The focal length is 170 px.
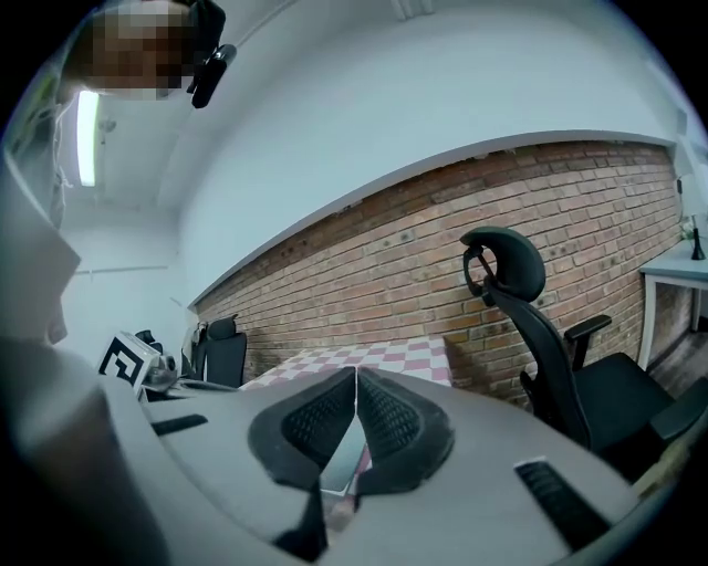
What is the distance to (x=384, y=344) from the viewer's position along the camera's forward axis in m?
0.748

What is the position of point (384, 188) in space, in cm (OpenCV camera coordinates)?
(12.6, -41.4, 66.2)

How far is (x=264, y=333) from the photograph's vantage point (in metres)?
1.181

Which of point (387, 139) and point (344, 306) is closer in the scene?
point (387, 139)

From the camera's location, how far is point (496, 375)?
555 millimetres

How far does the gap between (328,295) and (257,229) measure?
606mm

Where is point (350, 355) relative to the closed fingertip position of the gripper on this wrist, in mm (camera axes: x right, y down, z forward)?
(-17, 274, 619)

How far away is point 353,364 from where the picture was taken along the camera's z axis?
24.71 inches

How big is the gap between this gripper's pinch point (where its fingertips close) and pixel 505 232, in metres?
0.328

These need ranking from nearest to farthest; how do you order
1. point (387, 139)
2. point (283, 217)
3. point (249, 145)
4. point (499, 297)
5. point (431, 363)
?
point (499, 297)
point (431, 363)
point (387, 139)
point (283, 217)
point (249, 145)

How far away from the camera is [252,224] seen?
0.934 metres

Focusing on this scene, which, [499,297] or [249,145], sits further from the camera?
[249,145]

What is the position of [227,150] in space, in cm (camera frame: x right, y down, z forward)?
(-121.0, -125.8, 109.2)

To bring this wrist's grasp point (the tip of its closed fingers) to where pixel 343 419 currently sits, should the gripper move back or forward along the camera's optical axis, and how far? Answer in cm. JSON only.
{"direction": "back", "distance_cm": 2.7}

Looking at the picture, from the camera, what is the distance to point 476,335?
593 mm

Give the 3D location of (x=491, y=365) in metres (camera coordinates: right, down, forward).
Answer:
(0.594, 0.356, 0.564)

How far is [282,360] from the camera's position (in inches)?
44.04

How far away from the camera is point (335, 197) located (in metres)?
0.671

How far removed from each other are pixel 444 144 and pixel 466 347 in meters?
0.815

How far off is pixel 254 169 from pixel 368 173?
34.00 inches

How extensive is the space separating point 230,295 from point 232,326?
21.65 inches

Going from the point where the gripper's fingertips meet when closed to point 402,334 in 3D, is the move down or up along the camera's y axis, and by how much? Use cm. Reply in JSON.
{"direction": "down", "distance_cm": 18.0}

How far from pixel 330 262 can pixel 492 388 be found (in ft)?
3.321

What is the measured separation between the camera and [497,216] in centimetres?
52.3

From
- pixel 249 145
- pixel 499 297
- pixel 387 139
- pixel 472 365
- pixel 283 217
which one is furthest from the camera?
pixel 249 145

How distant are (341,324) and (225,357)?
36.27 inches

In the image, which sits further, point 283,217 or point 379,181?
point 283,217
